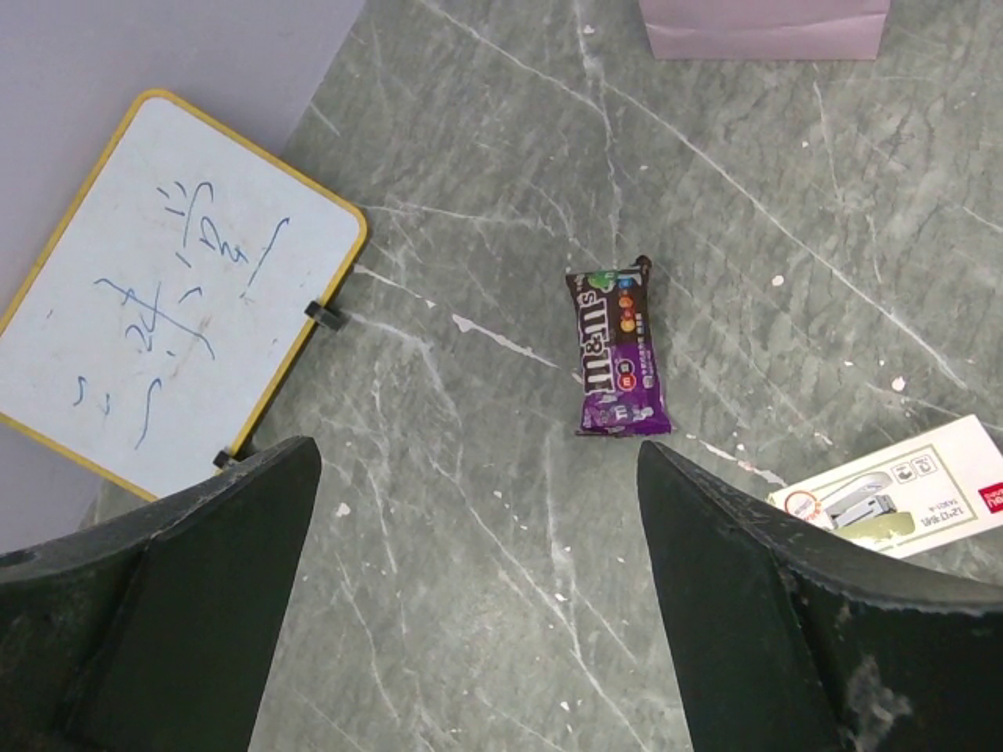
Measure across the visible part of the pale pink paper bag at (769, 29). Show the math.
True size ~ 14.9 cm
Edge pixels: (648, 29), (883, 29)
Size in pixels = 883 - 648 = 235 px
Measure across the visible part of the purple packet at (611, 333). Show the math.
True size ~ 11.2 cm
Edge pixels: (604, 272), (625, 435)
Size in pixels = sqrt((625 - 604)**2 + (435 - 272)**2) = 164 px
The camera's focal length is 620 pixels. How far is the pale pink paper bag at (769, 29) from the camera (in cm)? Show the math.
Depth = focal length * true size / size in pixels = 620 * 14.9 / 235 = 39.3 cm
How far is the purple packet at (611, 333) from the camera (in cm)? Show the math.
Depth = focal length * true size / size in pixels = 620 * 11.2 / 164 = 42.3 cm
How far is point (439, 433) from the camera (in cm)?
47.3
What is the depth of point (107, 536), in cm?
8.6
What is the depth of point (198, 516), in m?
0.095
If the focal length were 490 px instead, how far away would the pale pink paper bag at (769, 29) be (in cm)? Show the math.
Depth = focal length * true size / size in pixels = 490 * 14.9 / 235 = 31.1 cm
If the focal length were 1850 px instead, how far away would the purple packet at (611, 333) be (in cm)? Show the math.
Depth = focal length * true size / size in pixels = 1850 * 11.2 / 164 = 126.3 cm
